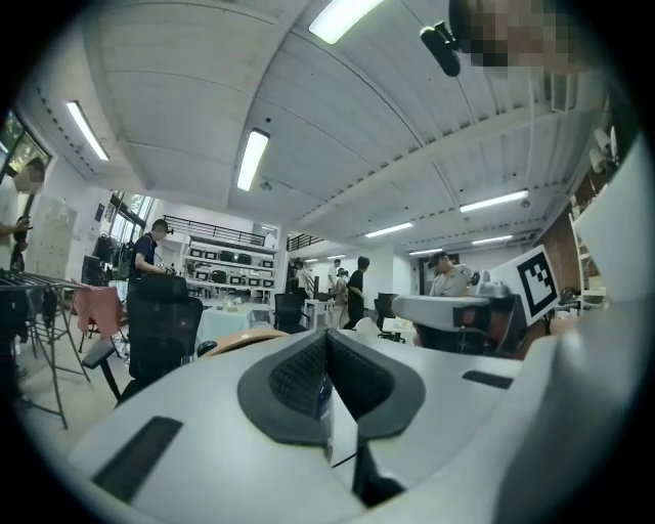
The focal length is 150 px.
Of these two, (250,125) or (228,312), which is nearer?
(250,125)

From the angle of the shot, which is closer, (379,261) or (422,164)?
(422,164)

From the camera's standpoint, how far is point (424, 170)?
1.847 metres

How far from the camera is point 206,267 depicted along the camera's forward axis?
8.418 feet

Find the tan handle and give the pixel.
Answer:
[241, 339]

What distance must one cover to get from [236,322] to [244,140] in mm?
2368

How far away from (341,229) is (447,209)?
106.65 inches

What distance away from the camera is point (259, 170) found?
2136 mm

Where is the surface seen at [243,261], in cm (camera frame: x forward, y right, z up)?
(280.4, -162.1, -9.7)

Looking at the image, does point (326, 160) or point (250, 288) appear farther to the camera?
point (250, 288)

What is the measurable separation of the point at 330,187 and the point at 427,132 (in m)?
1.695

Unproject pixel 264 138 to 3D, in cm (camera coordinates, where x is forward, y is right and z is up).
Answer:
(121.6, -59.2, 113.8)

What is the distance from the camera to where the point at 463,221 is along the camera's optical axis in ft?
9.732

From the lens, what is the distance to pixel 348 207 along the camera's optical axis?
313.6cm

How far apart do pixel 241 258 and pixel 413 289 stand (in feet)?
17.068

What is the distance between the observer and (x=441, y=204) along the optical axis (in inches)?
100.68

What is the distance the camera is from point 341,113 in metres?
1.236

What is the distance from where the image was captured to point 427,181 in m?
2.059
